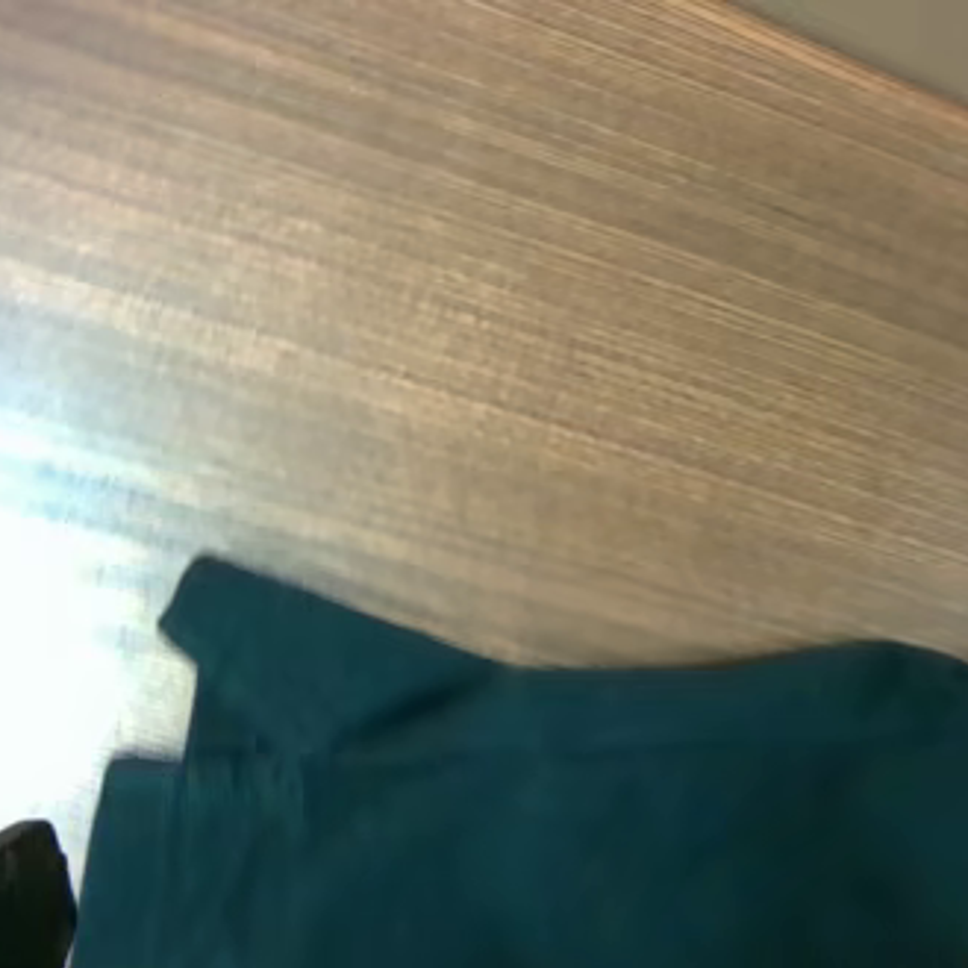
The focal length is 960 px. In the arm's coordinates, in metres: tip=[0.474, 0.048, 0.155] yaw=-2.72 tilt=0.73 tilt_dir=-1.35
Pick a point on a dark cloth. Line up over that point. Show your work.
Dark cloth: pixel (463, 854)
Going straight down, the gripper lands at: (426, 818)
Offset right in the picture ≈ 0.010 m
Offset up in the picture ≈ -0.010 m
Picture right, in the arm's axes = (cos(yaw), sin(yaw)) = (cos(-2.72), sin(-2.72)) = (-0.912, -0.409)
Picture up, in the arm's axes = (-sin(yaw), cos(yaw)) = (0.409, -0.912)
Move = offset right × picture right + offset up × picture up = 0.010 × (-0.912, -0.409) + (-0.010) × (0.409, -0.912) = (-0.013, 0.005) m
Target = tip + move = (0.474, 0.048) + (-0.013, 0.005) = (0.461, 0.053) m
Distance to move = √((-0.013)² + 0.005²) = 0.014 m
Lined up before moving (within 0.02 m)? 0.014 < 0.02, so yes
